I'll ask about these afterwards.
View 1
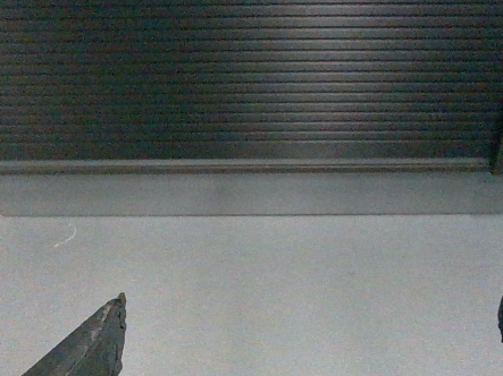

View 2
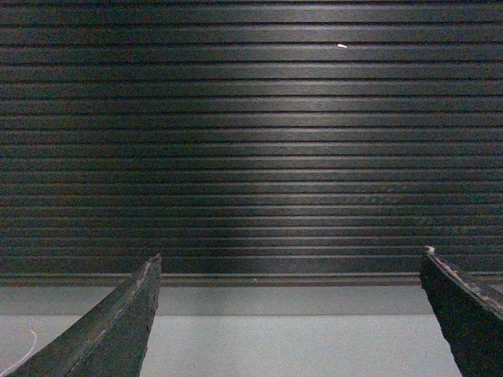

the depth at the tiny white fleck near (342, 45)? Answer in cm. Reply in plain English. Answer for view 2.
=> The tiny white fleck near (342, 45) lies at roughly 40.6 cm from the camera.
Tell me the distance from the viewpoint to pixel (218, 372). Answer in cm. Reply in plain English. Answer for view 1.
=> The camera is separated from pixel (218, 372) by 77.4 cm.
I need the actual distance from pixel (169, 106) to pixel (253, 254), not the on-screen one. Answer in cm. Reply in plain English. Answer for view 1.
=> Straight-line distance, pixel (169, 106) to pixel (253, 254): 39.0 cm.
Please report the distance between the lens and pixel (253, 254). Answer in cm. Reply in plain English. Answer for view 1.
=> From the lens, pixel (253, 254) is about 108.3 cm away.
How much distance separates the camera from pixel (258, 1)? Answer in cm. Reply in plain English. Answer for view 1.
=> From where the picture was taken, pixel (258, 1) is about 88.9 cm away.
